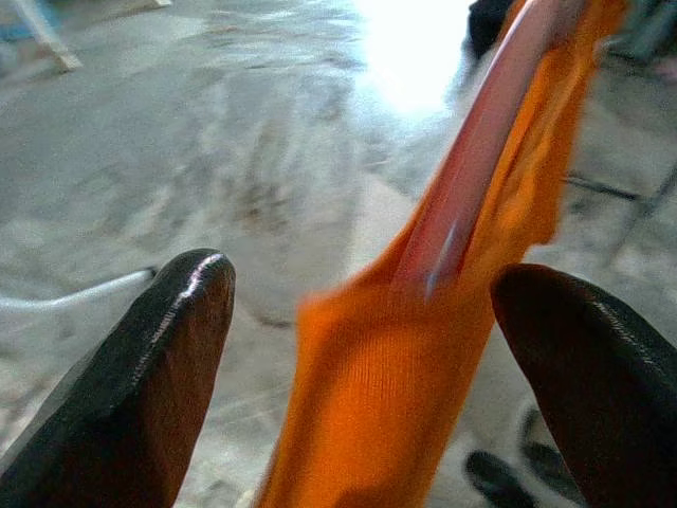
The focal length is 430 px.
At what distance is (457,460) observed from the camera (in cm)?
75.4

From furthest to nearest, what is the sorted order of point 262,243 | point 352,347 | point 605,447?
point 262,243 > point 352,347 > point 605,447

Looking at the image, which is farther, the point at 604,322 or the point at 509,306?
the point at 509,306

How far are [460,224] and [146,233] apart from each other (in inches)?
39.60

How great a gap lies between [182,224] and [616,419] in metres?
1.027

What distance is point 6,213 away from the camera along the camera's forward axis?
3.244ft

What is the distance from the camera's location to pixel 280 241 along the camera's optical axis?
38.99 inches

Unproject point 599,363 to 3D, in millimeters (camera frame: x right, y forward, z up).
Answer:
(42, 70, -18)

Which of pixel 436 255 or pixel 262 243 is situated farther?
pixel 262 243

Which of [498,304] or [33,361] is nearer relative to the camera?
[498,304]

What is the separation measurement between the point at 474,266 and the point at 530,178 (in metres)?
0.044

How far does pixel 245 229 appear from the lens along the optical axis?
100.5cm

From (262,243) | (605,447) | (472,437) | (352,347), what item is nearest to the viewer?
(605,447)

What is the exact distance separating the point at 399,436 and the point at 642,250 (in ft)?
3.919

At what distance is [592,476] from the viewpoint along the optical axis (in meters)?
0.070

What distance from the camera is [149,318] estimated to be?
67 millimetres

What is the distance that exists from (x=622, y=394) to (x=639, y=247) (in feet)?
3.932

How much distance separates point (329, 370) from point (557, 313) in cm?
4.6

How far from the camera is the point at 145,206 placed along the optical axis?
3.362 feet

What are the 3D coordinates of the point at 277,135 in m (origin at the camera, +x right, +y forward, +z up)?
(-0.180, 1.206, 0.333)

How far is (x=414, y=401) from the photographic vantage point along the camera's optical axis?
0.087 metres

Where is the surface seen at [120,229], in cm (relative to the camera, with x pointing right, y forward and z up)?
(-50.8, 98.0, 5.8)

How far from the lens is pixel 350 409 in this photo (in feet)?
0.293
